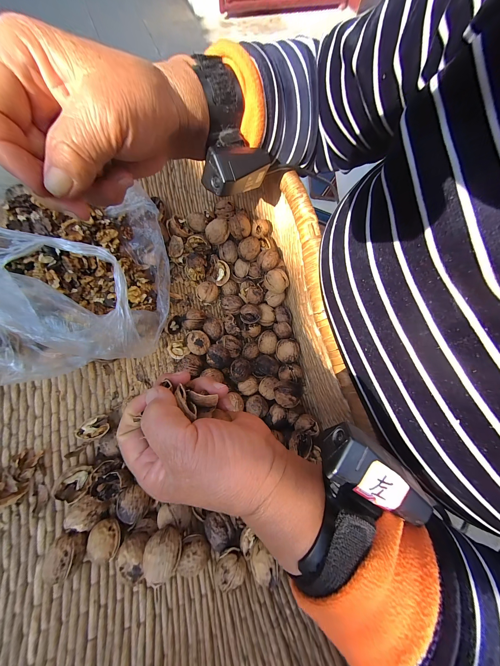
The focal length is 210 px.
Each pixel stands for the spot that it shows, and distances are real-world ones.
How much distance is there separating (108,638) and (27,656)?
6.5 cm

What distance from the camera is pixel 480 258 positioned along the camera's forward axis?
0.110m

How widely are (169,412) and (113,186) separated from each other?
17.0cm

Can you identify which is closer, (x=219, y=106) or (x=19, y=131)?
(x=19, y=131)

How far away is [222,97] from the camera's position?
172mm

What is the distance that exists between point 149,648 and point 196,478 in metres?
0.210

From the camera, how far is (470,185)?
0.117 metres

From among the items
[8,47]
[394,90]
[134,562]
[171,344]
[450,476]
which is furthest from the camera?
[171,344]

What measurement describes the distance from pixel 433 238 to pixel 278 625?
1.080 feet

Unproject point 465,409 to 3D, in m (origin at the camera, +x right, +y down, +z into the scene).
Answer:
(0.130, 0.046, 0.128)

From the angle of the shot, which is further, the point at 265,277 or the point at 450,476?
the point at 265,277

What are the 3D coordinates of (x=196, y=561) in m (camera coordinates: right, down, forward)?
(-0.051, 0.218, 0.202)

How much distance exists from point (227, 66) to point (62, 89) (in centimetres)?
13.1

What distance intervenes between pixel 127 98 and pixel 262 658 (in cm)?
41.5

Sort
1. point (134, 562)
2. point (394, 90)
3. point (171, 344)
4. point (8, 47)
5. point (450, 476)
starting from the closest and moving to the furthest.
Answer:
point (8, 47)
point (450, 476)
point (394, 90)
point (134, 562)
point (171, 344)

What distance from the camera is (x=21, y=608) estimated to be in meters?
0.194

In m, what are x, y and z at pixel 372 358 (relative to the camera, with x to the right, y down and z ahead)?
(0.096, 0.020, 0.167)

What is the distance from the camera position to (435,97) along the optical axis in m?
0.124

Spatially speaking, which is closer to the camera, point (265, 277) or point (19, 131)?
point (19, 131)

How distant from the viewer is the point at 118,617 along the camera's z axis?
195mm

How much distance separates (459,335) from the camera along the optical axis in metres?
0.126

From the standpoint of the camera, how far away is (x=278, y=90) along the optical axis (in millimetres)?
191

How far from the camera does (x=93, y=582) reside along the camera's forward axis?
0.206m
